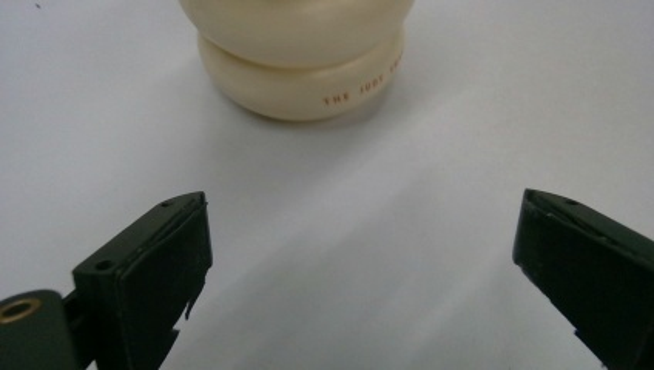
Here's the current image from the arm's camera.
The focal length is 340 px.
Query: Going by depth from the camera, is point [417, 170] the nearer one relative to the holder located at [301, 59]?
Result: no
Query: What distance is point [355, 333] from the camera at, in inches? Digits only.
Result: 4.8
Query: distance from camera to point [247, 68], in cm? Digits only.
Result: 14.2
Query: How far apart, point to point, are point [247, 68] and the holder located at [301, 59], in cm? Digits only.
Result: 2.9
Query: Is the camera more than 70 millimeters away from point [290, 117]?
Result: yes
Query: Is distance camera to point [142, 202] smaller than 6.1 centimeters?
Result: no
